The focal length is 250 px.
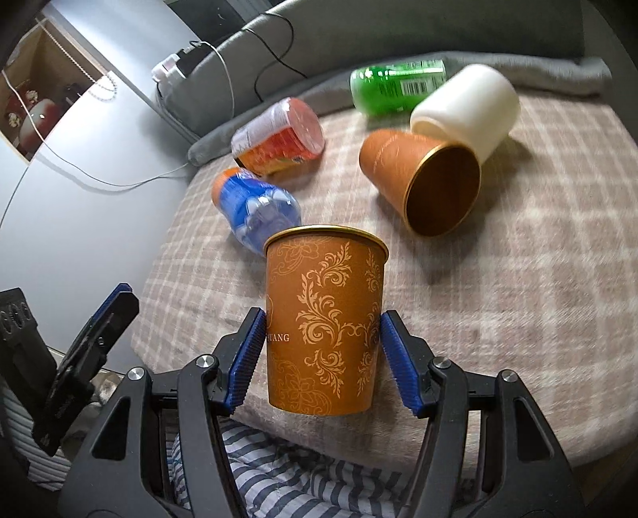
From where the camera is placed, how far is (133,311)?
122mm

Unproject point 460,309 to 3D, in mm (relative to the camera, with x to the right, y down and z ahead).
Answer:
(92, 38, 140)

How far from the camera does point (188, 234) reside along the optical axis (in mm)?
386

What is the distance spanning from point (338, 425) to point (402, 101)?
32.1 cm

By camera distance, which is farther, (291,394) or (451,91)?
(451,91)

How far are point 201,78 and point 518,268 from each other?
0.571m

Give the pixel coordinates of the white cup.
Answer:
[470,108]

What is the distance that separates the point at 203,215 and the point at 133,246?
240mm

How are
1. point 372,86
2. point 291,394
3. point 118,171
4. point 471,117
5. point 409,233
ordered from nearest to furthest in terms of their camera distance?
point 291,394
point 471,117
point 409,233
point 372,86
point 118,171

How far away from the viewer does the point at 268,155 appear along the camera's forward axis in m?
0.274

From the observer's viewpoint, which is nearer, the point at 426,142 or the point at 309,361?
the point at 309,361

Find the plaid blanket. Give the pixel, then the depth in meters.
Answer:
[517, 279], 0.126 meters

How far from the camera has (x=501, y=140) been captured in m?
0.155

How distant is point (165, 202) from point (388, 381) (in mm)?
614

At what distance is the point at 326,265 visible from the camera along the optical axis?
4.18 inches

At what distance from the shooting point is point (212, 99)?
412 millimetres

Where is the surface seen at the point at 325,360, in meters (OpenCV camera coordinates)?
(0.002, 0.045, 0.095)

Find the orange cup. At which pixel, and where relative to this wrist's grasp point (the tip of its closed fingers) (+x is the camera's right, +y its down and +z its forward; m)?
(325, 330), offset (0.001, -0.004, -0.030)

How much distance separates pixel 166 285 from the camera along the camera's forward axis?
35.2 cm

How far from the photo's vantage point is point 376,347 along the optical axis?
112mm
